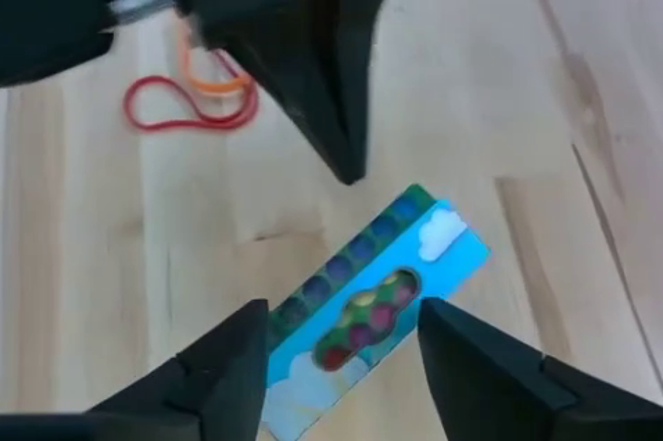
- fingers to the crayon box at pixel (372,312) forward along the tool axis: 0.9 cm.
